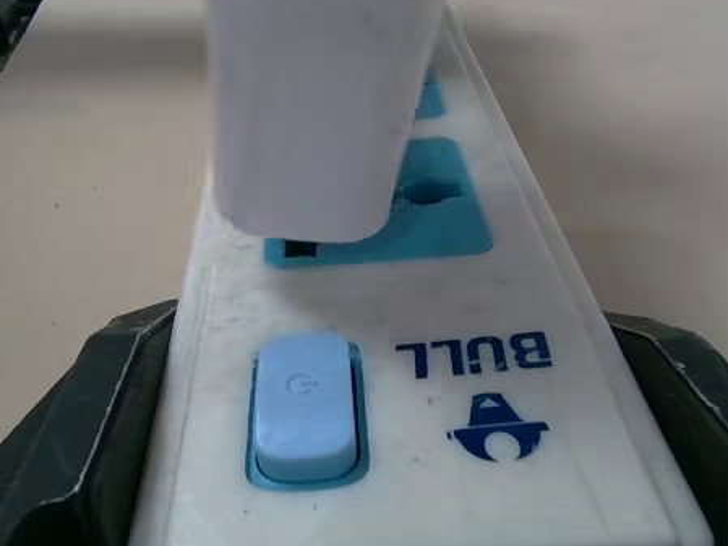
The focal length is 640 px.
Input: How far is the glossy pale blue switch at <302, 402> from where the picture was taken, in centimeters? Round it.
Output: 7 centimeters.
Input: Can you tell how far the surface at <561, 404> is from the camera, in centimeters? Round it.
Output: 7 centimeters.
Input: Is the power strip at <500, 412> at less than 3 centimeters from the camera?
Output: No.
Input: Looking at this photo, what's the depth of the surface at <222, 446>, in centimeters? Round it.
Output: 7 centimeters.
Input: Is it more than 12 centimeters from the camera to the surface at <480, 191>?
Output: No.
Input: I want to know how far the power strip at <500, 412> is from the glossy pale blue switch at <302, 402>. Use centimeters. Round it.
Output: 2 centimeters.
